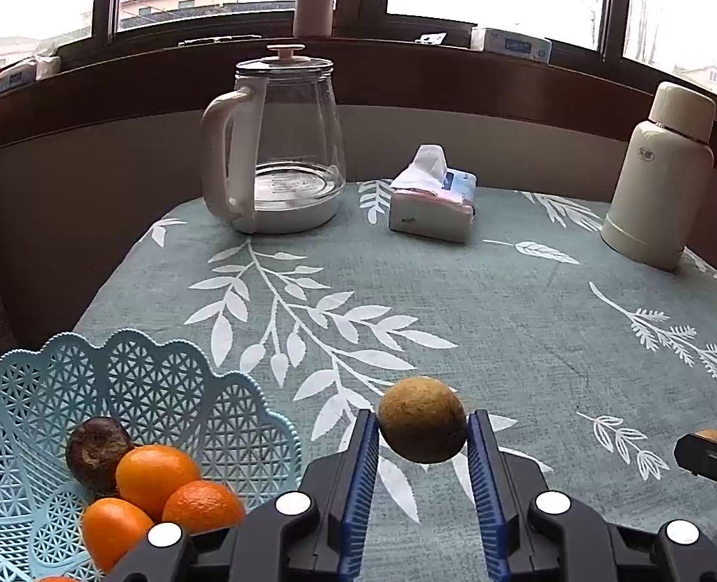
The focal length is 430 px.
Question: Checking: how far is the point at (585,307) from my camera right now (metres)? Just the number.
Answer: 0.37

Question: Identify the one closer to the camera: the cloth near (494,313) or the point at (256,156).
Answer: cloth near (494,313)

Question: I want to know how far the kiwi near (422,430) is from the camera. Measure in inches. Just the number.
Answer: 5

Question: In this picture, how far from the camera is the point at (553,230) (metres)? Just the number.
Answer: 0.53

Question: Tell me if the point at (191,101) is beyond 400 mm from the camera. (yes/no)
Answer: Yes

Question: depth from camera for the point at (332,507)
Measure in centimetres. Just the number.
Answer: 8

